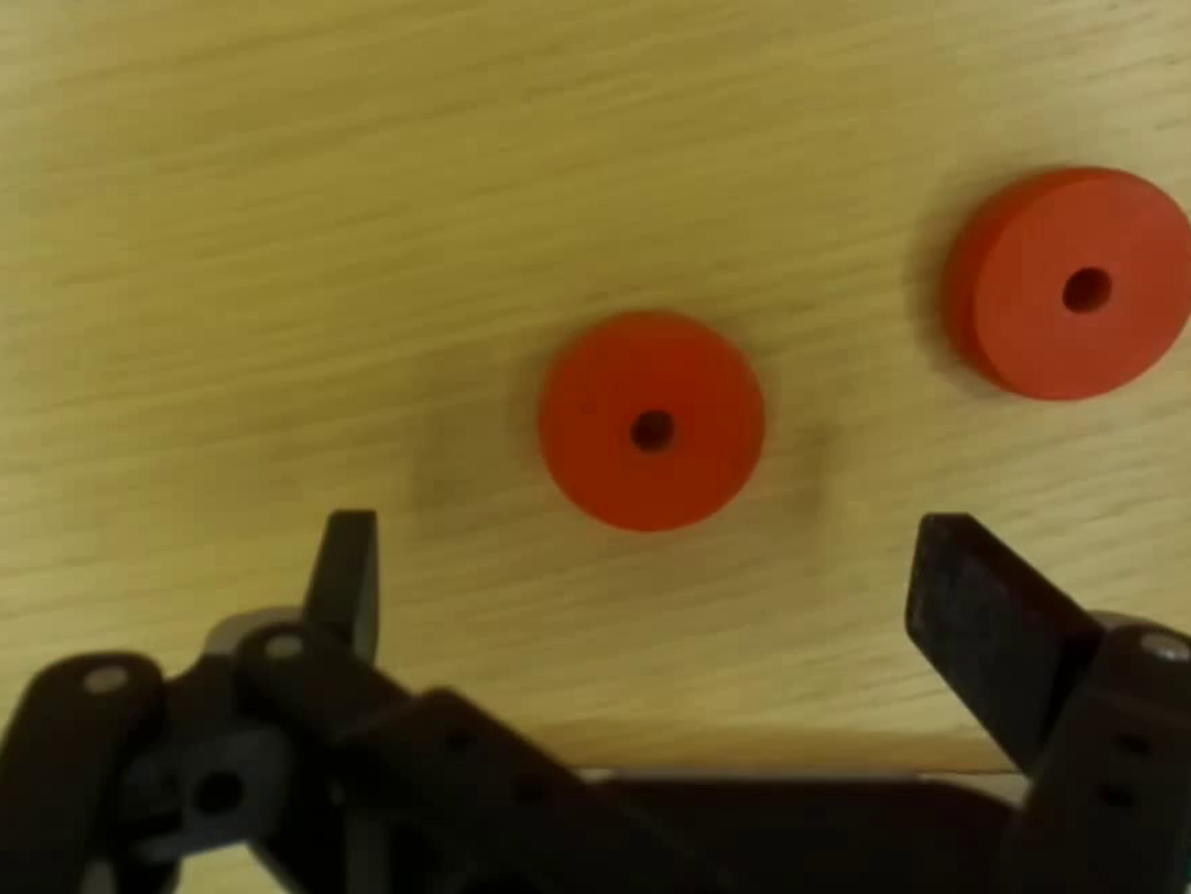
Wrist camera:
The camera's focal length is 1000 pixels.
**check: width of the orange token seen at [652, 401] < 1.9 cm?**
Nope

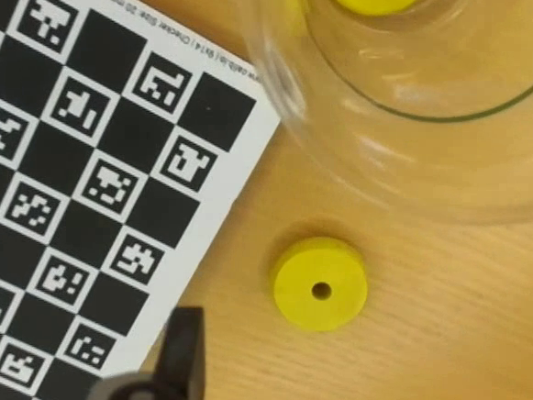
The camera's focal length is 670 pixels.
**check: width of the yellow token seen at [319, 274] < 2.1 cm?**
Nope

